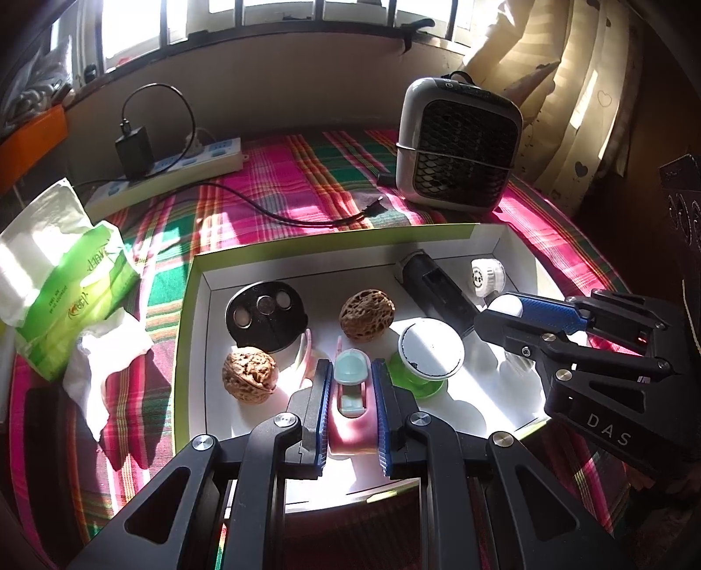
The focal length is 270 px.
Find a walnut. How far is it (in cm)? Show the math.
Position in the image: (366, 315)
Edges: (346, 335), (386, 295)
Apparent span = √((386 − 346)² + (335 − 295)²) = 57 px
True span ≈ 3.1 cm
Depth = focal length × true span ÷ apparent span = 270 × 3.1 ÷ 57 = 14.7 cm
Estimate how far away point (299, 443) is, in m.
0.07
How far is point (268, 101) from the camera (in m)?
0.37
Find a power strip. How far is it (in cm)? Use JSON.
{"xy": [217, 159], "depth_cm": 27.4}
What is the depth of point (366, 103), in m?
0.42
